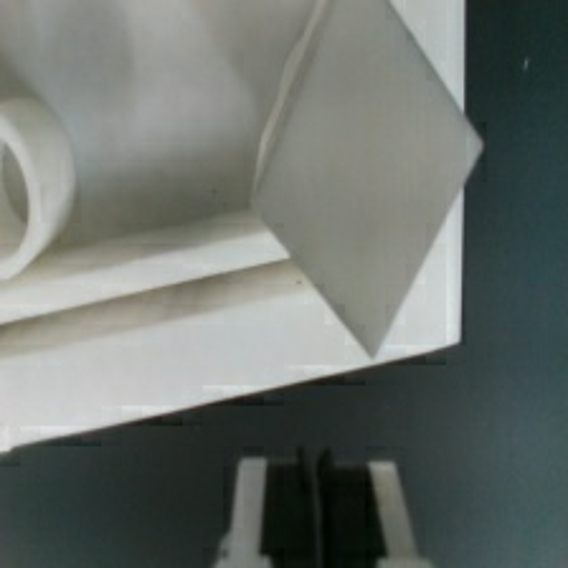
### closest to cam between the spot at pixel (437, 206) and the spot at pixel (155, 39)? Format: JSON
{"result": "spot at pixel (437, 206)"}

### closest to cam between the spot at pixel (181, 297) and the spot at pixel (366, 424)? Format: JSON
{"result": "spot at pixel (181, 297)"}

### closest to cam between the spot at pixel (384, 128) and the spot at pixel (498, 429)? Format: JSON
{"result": "spot at pixel (384, 128)"}

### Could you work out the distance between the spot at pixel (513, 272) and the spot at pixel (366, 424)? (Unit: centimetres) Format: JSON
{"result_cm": 7.4}

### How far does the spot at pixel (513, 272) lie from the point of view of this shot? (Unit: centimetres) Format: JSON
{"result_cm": 17.5}

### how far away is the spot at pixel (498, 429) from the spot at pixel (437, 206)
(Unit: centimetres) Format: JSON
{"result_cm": 14.3}

